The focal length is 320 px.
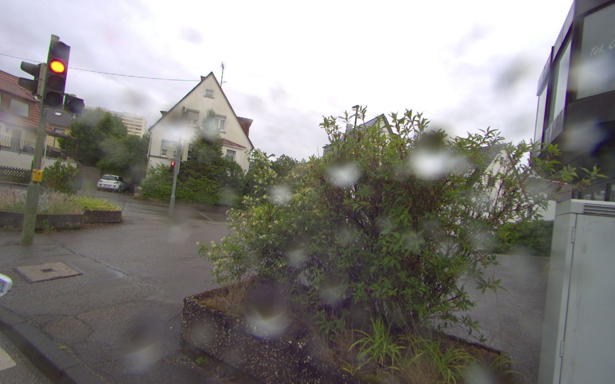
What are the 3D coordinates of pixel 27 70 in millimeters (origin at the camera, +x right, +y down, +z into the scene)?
(-4779, -2132, 5367)

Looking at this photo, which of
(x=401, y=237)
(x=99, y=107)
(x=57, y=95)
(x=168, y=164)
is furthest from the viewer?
(x=99, y=107)

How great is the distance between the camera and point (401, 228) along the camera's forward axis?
201cm

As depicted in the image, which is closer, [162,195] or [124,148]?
[162,195]

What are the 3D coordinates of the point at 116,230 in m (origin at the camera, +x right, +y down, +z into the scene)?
(-4.72, 0.70, 7.76)

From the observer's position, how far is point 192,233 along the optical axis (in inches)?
342

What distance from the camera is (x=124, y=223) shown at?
355 inches

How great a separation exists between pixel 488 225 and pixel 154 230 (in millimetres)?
8214

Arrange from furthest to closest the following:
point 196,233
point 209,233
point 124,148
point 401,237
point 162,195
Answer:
point 124,148
point 162,195
point 209,233
point 196,233
point 401,237

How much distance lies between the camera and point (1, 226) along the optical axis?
630 cm

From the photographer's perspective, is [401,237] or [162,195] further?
[162,195]

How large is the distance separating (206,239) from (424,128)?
6860mm

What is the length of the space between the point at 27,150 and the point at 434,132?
36718mm

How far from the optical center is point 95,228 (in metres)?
7.71

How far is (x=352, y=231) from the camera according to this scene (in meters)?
2.54

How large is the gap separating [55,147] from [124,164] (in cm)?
2563

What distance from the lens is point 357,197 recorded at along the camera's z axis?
2359 mm

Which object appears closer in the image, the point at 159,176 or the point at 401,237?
the point at 401,237

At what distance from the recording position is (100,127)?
36804mm

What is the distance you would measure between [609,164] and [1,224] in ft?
48.1

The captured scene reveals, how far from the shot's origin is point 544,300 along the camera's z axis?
17.9 ft

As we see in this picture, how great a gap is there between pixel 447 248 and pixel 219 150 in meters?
25.5

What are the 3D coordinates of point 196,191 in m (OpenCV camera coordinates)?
(-8.58, -0.69, 24.19)
